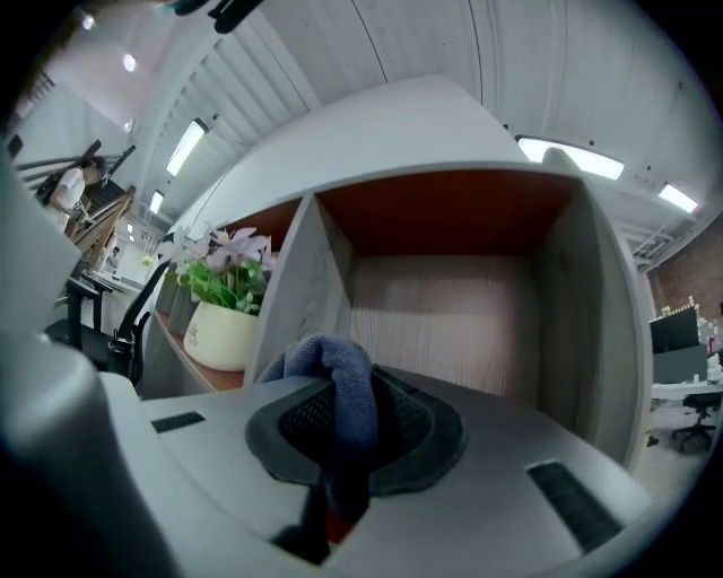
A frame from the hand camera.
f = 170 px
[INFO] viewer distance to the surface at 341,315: 21.7 centimetres
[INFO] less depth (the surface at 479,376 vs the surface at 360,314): the surface at 479,376
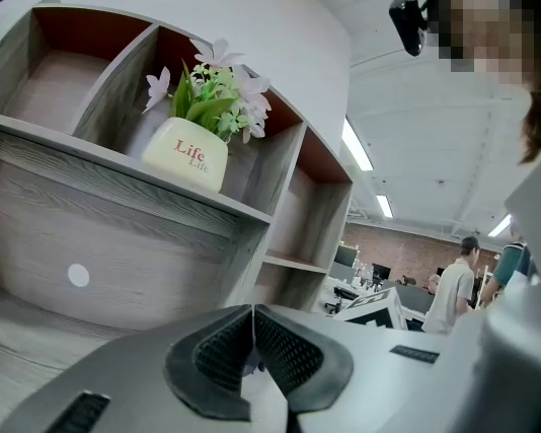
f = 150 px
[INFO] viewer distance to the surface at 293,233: 48.8 centimetres
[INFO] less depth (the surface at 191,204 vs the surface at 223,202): the surface at 223,202
